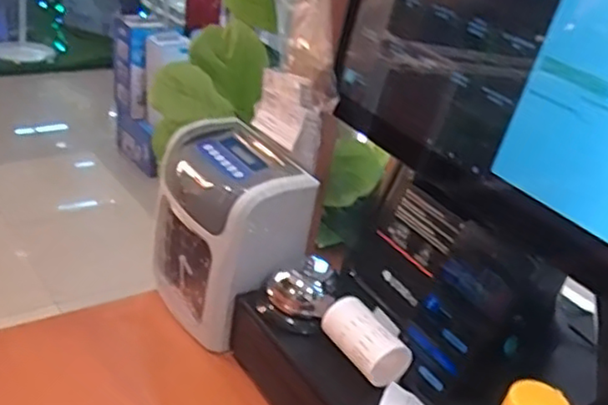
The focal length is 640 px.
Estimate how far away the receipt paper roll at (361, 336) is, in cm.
61.0
